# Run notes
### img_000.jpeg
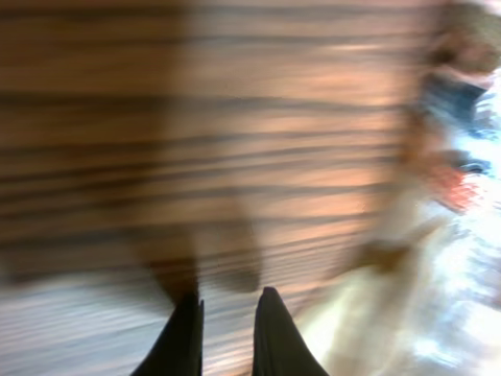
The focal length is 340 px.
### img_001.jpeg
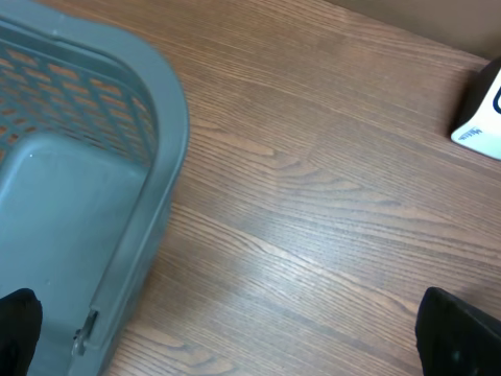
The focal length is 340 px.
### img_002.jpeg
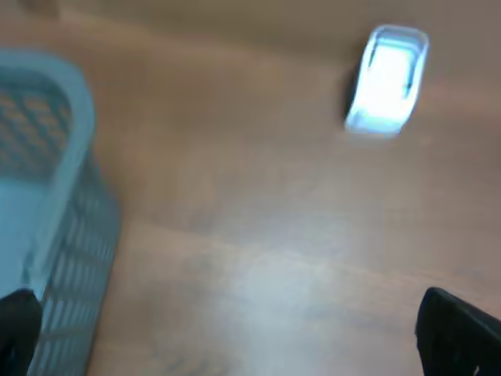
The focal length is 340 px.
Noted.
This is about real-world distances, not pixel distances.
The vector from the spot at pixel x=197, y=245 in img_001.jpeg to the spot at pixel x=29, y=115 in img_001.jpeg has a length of 0.26 m.
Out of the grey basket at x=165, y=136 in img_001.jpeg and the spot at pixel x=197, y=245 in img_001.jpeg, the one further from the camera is the spot at pixel x=197, y=245 in img_001.jpeg.
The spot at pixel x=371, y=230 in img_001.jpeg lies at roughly 0.47 m from the camera.
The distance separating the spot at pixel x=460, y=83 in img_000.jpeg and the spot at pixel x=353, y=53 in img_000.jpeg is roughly 0.04 m.
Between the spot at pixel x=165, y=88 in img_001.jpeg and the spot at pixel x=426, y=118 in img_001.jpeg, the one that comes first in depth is the spot at pixel x=165, y=88 in img_001.jpeg.
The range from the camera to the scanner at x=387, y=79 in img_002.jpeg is 0.54 m.
